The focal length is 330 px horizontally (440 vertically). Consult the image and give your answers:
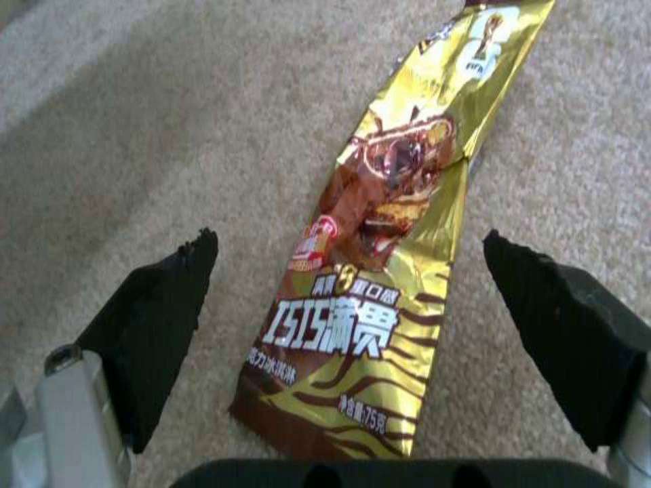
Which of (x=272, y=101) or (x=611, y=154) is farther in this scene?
(x=272, y=101)

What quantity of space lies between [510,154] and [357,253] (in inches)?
4.06

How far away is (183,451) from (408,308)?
102 mm

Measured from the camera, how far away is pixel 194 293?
4.15 inches

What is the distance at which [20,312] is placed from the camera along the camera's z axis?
173 mm

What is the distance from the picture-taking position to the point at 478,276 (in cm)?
15.4

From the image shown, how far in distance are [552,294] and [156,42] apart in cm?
30.4

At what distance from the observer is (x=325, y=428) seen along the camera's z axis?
0.369ft

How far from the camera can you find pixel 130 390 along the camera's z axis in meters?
0.07

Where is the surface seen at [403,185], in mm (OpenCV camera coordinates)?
(37, -23, 162)

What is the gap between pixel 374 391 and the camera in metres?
0.11

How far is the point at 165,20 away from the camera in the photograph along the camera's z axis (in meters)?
0.28

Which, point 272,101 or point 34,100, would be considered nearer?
point 272,101

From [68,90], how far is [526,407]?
0.34 meters

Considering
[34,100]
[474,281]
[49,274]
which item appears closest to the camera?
[474,281]

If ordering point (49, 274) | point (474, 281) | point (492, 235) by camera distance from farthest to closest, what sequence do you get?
point (49, 274)
point (474, 281)
point (492, 235)

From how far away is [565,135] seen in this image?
0.18 m

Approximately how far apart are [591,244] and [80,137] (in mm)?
313

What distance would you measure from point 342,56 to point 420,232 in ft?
0.43

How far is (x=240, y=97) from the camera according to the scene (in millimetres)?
225

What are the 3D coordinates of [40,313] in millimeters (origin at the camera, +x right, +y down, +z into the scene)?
(-150, 26, 171)

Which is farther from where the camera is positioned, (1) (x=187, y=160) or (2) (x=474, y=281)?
(1) (x=187, y=160)

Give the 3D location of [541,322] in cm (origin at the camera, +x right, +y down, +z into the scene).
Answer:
(6.2, 1.6, 9.5)
